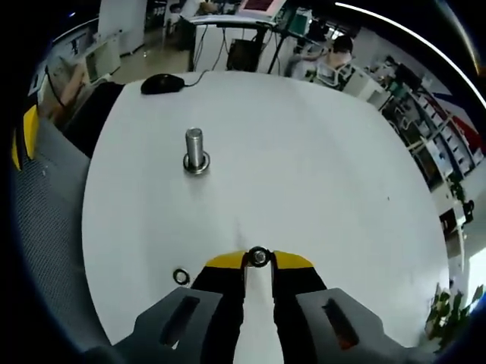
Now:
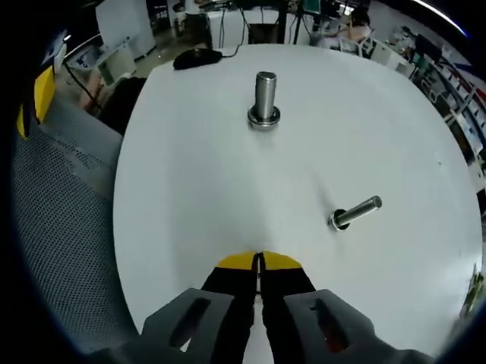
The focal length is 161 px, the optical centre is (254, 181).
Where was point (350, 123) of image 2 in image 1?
[283, 167]
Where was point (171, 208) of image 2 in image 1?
[122, 232]
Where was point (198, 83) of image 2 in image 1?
[157, 115]
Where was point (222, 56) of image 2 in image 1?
[184, 85]
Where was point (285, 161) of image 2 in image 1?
[208, 205]
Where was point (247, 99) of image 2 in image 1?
hidden
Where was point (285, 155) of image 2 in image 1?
[209, 199]
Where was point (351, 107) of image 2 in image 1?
[292, 149]
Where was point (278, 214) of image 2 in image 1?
[196, 248]
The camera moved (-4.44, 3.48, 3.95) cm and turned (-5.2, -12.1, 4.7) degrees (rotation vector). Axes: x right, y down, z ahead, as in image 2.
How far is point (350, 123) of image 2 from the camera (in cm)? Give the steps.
Same point in image 1: (283, 167)
Lens distortion: too large to triangulate
Estimated depth ≈ 19.0 cm
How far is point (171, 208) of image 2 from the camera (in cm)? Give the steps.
Same point in image 1: (122, 232)
Lens distortion: too large to triangulate
Estimated depth ≈ 13.6 cm
